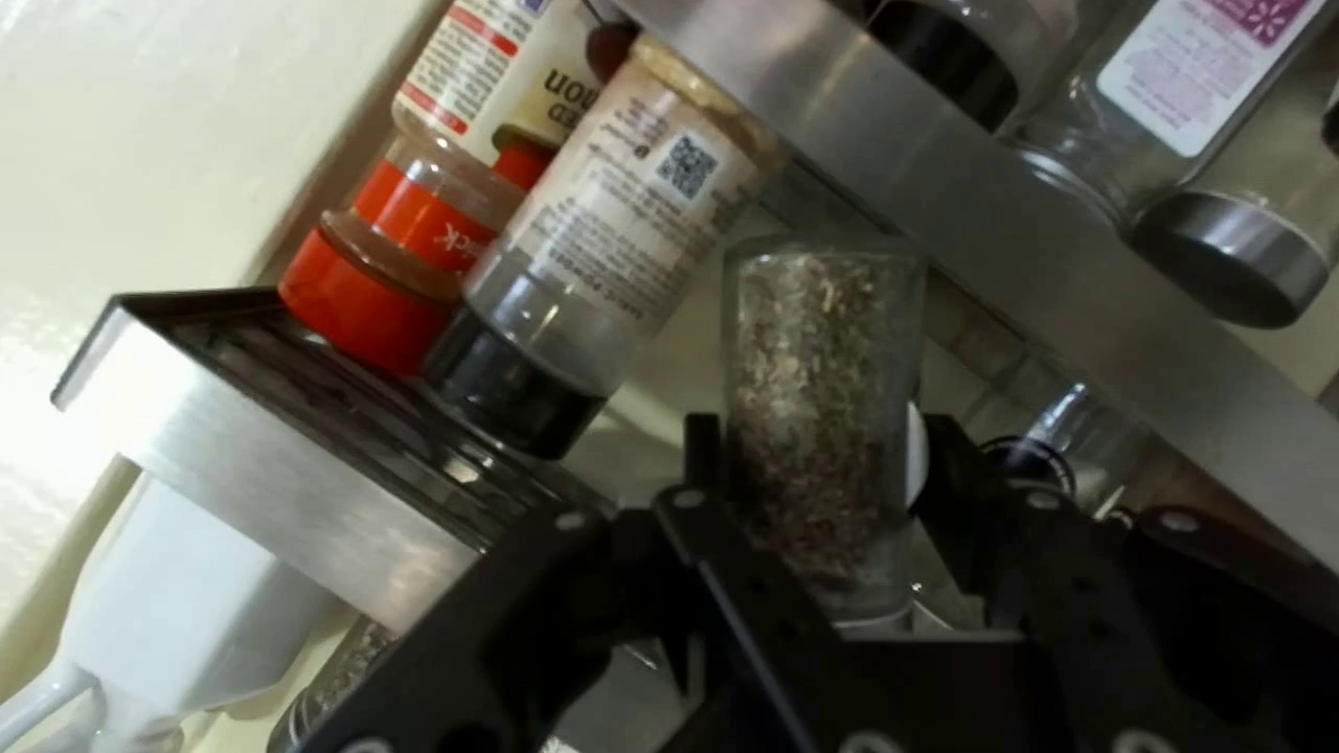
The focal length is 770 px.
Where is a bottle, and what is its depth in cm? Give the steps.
Position in the image: (666, 163)
Opposite edges: (525, 203), (672, 311)
Size in the image = √((672 − 525)² + (311 − 203)²) = 182 px
True size ≈ 4.1 cm
Depth = focal length × true size / size in the image = 770 × 4.1 / 182 = 17.3 cm
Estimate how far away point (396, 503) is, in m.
0.155
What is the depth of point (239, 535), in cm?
17.9
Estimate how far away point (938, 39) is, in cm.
18.7
